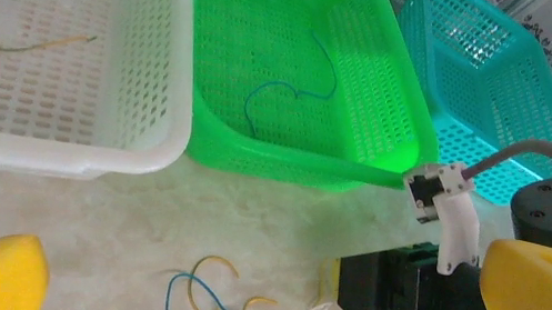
Turn this picture through a full turn: is the white basket at x=157, y=52 then on the right or left of it?
left
Moving the white basket at x=157, y=52 which way, left or right, would make it more off-centre in the picture?
left
